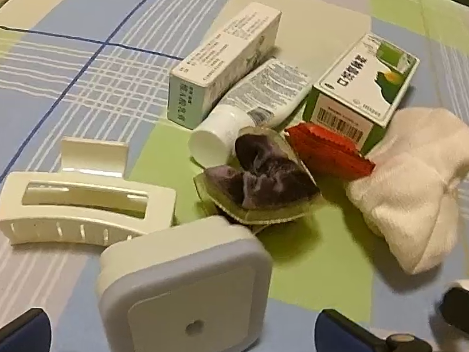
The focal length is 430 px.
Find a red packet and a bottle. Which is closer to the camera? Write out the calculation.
Red packet: at (330, 154), depth ≈ 22.2 cm
Bottle: at (263, 99), depth ≈ 28.3 cm
Depths: 22.2 < 28.3
Closer to the camera: red packet
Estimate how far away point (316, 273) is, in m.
0.219
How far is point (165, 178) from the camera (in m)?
0.250
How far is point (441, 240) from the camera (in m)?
0.195
